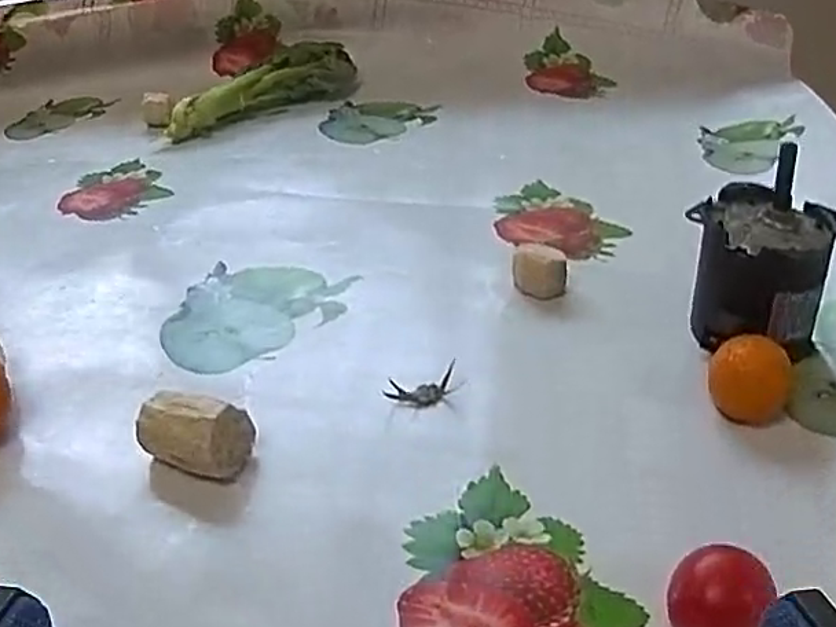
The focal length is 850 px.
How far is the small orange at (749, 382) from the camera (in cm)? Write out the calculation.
Actual span ≈ 3.5 cm
Endpoints: (749, 334), (749, 424)
Span in pixels = 424 - 334 = 90 px
Distance from the camera = focal length · actual span / span in pixels = 850 · 3.5 / 90 = 33.1 cm
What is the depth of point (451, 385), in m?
0.338
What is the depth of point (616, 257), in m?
0.424
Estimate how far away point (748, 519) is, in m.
0.272
